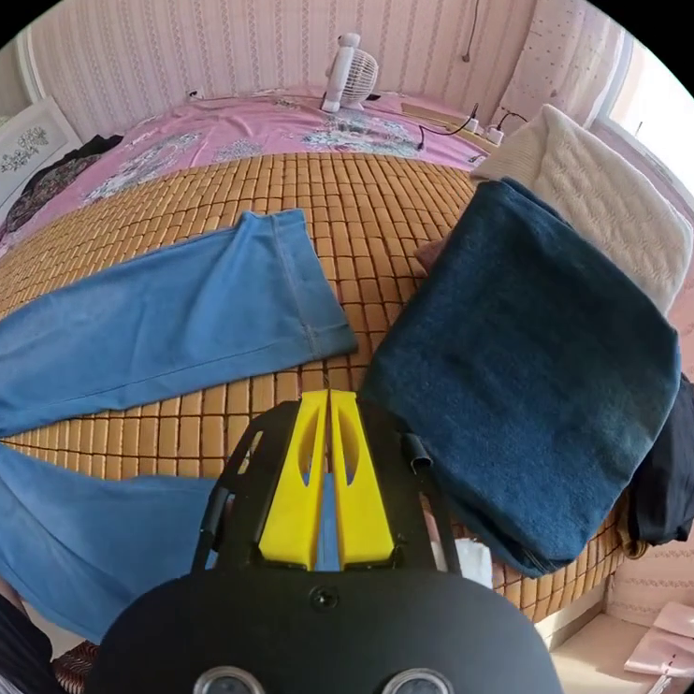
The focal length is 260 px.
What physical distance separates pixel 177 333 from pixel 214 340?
1.70 inches

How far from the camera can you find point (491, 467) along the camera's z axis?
0.141m

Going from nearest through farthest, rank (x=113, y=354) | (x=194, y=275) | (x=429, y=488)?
(x=429, y=488), (x=113, y=354), (x=194, y=275)

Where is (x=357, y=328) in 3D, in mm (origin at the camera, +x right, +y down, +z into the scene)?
(10, -17, 239)

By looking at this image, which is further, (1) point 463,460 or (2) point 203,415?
(2) point 203,415

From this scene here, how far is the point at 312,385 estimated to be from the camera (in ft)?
0.685

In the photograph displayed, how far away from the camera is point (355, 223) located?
0.321 metres

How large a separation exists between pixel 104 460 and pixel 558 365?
376mm

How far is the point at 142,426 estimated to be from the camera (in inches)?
6.83

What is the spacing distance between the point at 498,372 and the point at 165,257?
360 millimetres

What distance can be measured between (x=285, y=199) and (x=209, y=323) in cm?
22.2

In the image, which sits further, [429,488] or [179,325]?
[179,325]

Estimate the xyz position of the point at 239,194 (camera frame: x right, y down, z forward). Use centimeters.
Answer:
(-15.3, -23.6, 34.4)

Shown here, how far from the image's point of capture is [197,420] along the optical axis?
0.599 ft

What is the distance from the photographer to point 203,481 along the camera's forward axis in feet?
0.514

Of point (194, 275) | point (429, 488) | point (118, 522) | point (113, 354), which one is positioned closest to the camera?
point (429, 488)

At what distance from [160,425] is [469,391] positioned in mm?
239

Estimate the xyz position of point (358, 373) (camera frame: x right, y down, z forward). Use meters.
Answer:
(0.010, 0.022, 0.218)

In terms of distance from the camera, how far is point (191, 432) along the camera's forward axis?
0.177m

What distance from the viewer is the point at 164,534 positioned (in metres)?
0.132

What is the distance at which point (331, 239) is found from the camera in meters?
0.301

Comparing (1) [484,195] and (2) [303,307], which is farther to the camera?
(2) [303,307]

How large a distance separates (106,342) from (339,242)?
0.933ft
